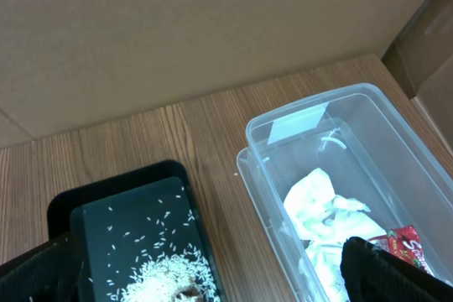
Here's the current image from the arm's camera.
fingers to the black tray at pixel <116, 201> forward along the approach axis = 25.2 cm
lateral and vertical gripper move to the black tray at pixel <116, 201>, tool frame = left 14.2 cm, down 16.7 cm
